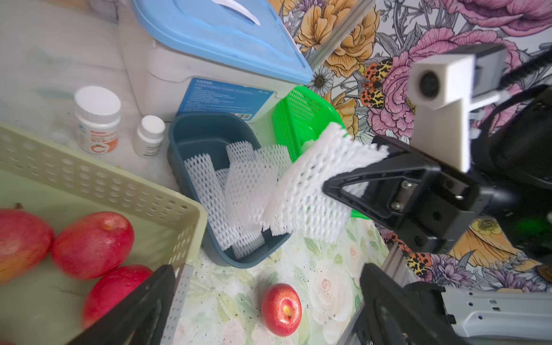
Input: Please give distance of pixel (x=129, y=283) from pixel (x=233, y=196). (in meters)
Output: Somewhere around 0.147 m.
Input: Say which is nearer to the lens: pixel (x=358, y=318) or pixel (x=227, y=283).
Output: Pixel (x=227, y=283) is in front.
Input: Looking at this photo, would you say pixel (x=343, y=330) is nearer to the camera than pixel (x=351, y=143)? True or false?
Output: false
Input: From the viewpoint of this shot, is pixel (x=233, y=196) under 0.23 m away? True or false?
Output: false
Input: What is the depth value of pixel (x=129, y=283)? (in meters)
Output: I'd say 0.190 m.
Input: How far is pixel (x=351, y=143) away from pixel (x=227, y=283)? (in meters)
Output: 0.261 m or so.
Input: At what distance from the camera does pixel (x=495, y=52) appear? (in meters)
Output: About 0.130 m.
